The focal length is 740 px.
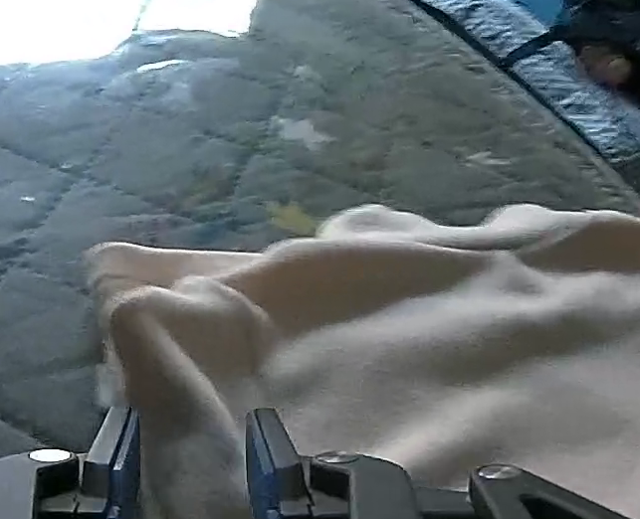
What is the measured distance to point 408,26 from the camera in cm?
45.2

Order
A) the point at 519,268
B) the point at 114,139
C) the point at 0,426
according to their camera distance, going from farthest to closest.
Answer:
the point at 114,139
the point at 519,268
the point at 0,426

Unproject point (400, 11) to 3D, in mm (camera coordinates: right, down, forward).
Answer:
(56, -161, 466)

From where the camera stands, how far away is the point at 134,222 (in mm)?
256

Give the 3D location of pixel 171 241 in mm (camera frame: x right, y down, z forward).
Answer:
(-52, -6, 255)

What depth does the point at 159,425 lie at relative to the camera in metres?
0.170

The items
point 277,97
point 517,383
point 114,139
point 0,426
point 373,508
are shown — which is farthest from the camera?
point 277,97

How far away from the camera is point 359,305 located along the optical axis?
22.4 cm

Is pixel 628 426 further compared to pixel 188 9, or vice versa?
pixel 188 9

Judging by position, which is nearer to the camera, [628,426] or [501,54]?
[628,426]

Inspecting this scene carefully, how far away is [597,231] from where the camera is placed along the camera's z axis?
286 millimetres

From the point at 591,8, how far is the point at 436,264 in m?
1.304

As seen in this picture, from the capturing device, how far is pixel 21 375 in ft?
0.648

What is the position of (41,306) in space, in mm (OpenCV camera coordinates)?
(-86, 15, 218)

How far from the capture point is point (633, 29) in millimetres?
1329

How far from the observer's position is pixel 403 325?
22.1 cm

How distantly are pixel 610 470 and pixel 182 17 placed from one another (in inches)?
12.12

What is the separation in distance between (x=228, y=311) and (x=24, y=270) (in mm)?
78

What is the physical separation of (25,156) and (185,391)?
0.143 metres

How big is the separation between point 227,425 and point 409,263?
0.092 metres

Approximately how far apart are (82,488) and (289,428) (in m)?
0.087

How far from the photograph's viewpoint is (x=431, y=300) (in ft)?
0.773

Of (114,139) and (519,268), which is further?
(114,139)
